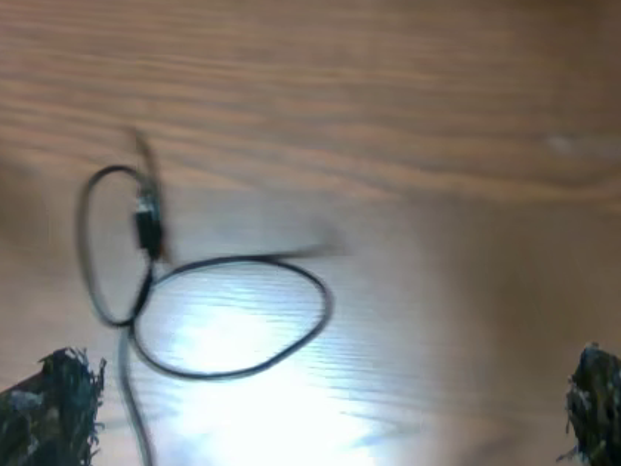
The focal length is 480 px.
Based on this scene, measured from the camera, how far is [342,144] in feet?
1.120

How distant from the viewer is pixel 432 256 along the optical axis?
1.158 ft

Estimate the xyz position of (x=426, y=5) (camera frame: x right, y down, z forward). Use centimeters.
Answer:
(7.9, -15.5, 32.2)

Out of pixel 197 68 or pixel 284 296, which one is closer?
pixel 197 68

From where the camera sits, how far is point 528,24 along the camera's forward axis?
0.320 metres

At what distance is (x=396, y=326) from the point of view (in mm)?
364

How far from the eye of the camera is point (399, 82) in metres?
0.332

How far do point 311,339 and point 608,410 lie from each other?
11.87 inches

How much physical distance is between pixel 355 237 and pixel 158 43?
0.642ft

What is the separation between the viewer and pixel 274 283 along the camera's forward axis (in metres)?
0.363

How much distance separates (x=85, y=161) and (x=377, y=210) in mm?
217

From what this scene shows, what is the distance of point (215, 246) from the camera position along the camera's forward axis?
0.360 m

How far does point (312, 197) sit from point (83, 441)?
26.9 cm

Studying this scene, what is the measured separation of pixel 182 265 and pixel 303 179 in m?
0.112

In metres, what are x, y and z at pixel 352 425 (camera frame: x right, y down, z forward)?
(0.034, 0.152, 0.381)

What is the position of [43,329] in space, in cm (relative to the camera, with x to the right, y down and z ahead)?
(-20.9, 7.5, 37.9)

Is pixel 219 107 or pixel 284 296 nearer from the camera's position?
pixel 219 107

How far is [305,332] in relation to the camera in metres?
0.369

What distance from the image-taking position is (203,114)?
343mm

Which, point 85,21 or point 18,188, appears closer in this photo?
point 85,21

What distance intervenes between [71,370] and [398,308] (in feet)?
0.964
